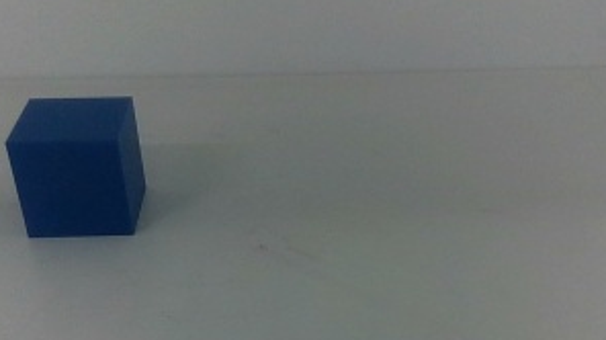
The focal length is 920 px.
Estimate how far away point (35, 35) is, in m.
0.616
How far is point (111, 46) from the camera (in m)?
0.620
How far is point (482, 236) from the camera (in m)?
0.456
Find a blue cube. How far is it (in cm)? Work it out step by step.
Location: (72, 142)
Endpoints: (74, 98), (77, 233)
Span in pixels = √((77 − 74)² + (233 − 98)²) = 135 px
Actual span ≈ 6.7 cm
Distance = focal length × actual span / span in pixels = 920 × 6.7 / 135 = 45.7 cm
